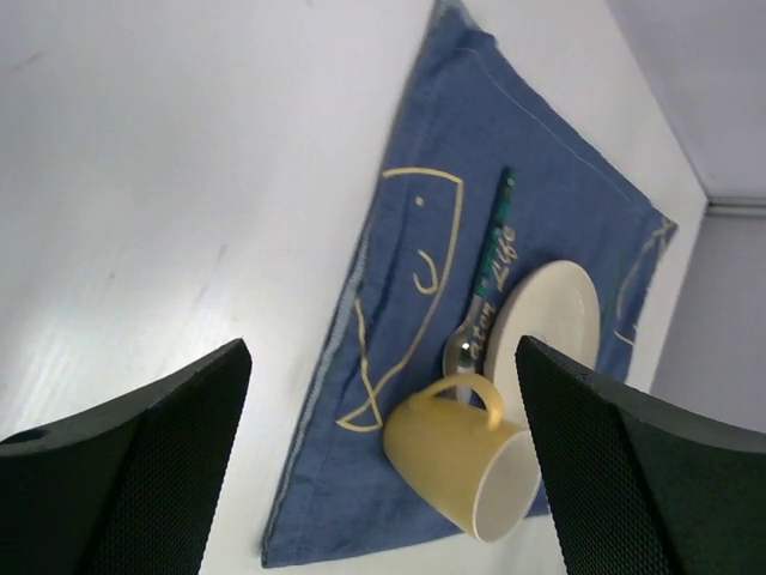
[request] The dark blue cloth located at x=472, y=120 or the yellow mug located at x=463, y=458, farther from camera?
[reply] dark blue cloth
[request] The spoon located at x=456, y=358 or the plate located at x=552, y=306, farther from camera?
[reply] plate
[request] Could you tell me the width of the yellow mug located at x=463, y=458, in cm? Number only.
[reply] 11.6
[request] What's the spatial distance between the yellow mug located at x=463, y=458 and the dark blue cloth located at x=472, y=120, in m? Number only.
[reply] 0.252
